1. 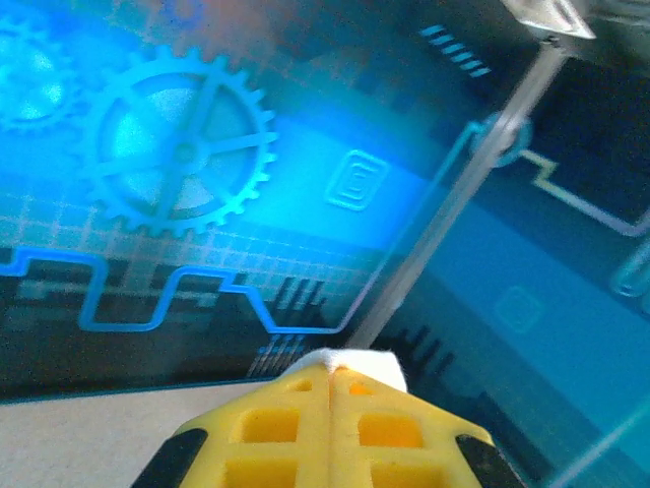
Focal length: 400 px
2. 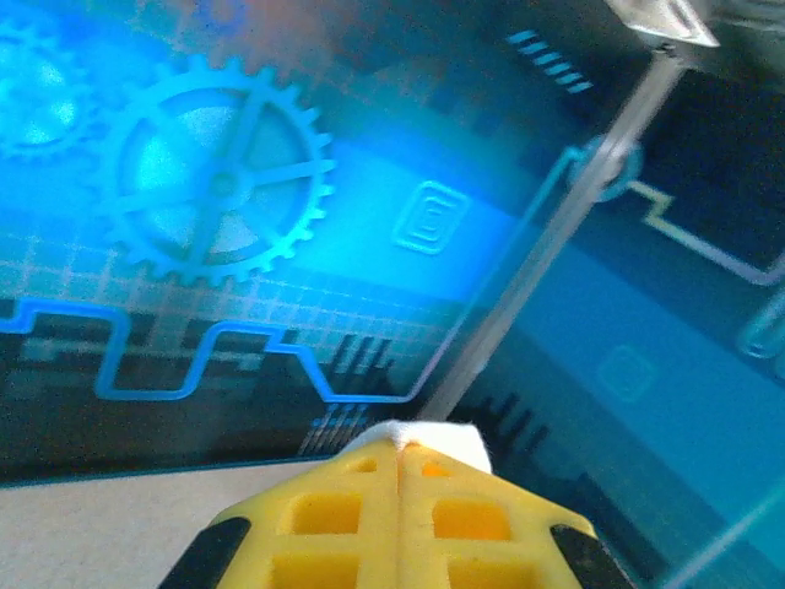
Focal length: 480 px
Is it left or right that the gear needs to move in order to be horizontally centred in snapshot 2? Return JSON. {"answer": "right"}
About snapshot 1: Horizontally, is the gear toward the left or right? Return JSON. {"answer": "left"}
